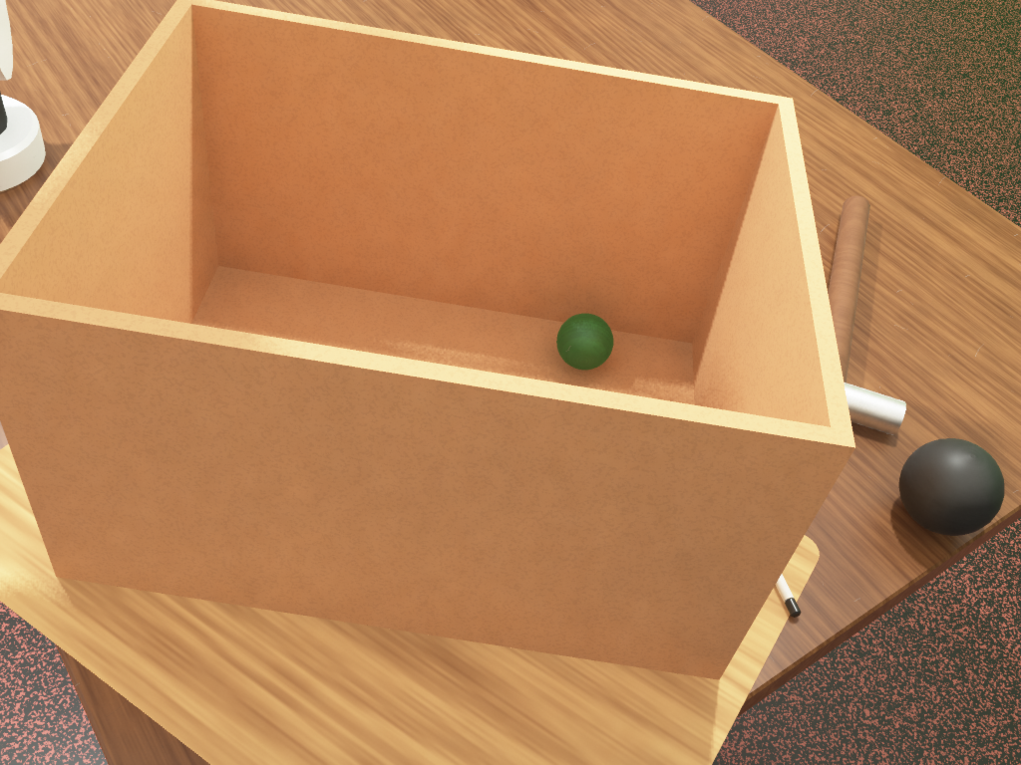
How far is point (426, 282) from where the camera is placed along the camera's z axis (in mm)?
791

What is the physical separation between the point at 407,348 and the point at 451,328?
0.136 ft

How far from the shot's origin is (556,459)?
1.571 feet

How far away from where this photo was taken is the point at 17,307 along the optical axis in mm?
446

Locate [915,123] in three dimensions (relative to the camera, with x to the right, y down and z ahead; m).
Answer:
(1.021, -0.654, 2.559)

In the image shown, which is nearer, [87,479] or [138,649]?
[87,479]

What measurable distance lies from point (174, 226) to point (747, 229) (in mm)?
385

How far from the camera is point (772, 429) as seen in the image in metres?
0.453

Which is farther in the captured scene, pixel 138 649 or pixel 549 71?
pixel 549 71

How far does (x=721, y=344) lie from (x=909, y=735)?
3.111ft

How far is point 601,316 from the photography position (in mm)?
798

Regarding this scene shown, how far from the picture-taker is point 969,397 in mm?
812

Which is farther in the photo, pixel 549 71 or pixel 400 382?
pixel 549 71

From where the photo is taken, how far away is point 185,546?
56.4cm

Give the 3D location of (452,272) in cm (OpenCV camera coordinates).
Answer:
(-4.5, -8.5, 78.2)

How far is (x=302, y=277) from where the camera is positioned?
0.800 meters

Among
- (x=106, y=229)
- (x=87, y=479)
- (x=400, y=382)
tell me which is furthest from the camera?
(x=106, y=229)

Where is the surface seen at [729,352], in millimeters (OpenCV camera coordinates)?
(146, -20, 678)

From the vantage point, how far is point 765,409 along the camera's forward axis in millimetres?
570

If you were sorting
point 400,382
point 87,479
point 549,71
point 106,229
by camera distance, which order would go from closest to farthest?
point 400,382 → point 87,479 → point 106,229 → point 549,71

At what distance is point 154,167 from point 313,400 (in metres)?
0.248

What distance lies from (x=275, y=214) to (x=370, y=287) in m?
0.092

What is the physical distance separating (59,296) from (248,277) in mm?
280
